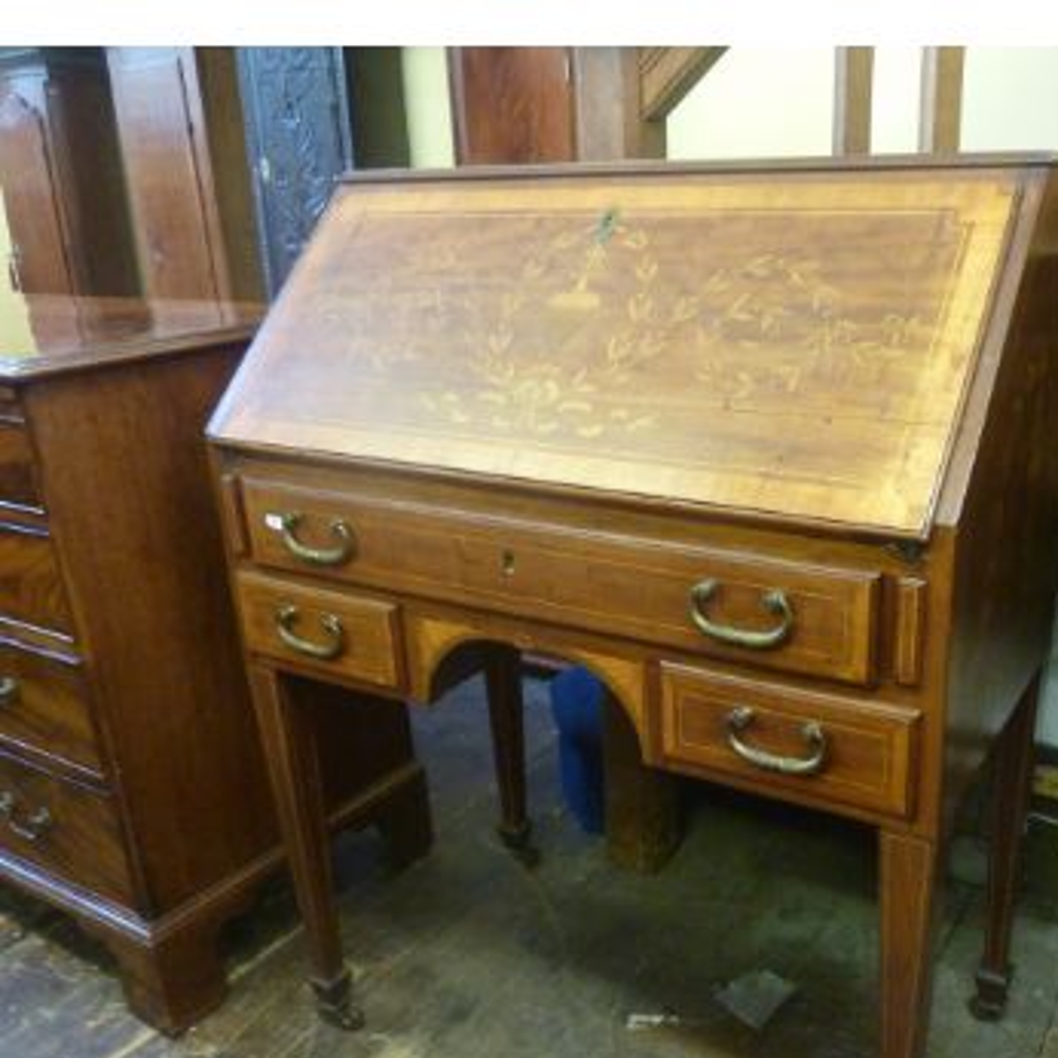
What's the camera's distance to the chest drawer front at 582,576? 1.54 m
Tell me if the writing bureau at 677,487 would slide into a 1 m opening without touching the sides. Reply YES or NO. YES
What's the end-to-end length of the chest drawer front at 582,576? 0.62 m
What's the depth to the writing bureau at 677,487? 1.46 m
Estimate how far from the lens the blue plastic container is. 2.52 m
